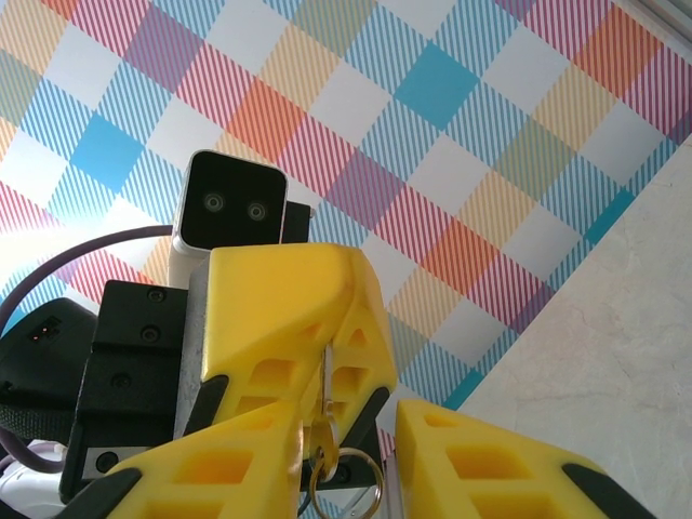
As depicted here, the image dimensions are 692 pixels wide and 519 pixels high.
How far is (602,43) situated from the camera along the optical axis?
1.877ft

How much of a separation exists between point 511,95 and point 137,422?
24.24 inches

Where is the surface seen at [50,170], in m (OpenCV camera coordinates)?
(-0.438, -0.137, 0.634)

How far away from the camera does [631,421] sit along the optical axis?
36.3 centimetres

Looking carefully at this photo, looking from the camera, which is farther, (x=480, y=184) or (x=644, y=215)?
(x=480, y=184)

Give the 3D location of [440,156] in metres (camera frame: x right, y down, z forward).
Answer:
(0.143, -0.151, 0.610)

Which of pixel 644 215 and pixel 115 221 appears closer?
pixel 644 215

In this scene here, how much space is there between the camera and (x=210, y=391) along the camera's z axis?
0.094m

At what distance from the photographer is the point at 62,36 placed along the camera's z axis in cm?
59.6

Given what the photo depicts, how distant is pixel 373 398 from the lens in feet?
0.367

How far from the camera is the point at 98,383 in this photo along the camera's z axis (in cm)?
13.2

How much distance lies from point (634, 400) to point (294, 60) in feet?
1.841

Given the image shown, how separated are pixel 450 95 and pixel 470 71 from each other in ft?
0.136

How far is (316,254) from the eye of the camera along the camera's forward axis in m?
0.096

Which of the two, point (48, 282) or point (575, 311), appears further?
point (48, 282)

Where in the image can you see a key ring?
[349, 476]

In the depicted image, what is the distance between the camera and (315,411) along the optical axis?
108mm

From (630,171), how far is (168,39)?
2.242 feet
